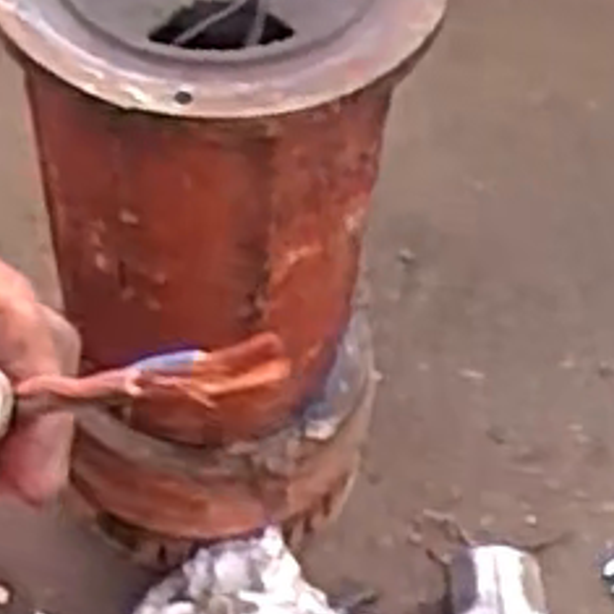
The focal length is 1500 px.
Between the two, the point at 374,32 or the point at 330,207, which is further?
the point at 330,207

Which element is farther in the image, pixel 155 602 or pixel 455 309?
pixel 455 309

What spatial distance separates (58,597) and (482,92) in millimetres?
483

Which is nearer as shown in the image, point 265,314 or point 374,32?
point 374,32

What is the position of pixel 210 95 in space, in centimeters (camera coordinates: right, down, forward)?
(-3.5, -7.7, 54.3)

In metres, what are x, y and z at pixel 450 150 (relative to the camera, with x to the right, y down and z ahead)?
(0.100, -0.109, 1.047)

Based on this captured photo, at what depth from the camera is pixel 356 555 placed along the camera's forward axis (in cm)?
85.7

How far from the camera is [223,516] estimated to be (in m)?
0.787

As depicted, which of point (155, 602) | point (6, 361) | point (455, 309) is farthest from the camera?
point (455, 309)

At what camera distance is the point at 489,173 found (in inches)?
40.54

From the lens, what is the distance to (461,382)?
926mm

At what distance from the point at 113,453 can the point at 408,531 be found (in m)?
0.185

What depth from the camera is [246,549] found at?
2.650ft

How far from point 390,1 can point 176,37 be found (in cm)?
8.5

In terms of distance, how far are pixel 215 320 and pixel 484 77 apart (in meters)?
0.479

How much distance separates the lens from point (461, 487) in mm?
878

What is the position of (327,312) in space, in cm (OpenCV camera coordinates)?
(0.9, 0.2, 69.7)

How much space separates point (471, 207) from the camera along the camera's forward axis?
39.65 inches

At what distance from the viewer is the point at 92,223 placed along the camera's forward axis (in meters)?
0.638

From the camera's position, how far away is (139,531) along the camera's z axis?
821mm

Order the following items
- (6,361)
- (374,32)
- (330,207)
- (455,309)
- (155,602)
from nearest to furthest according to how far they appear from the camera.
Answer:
(6,361) → (374,32) → (330,207) → (155,602) → (455,309)

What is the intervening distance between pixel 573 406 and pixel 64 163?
419 millimetres

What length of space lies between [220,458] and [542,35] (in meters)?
0.484
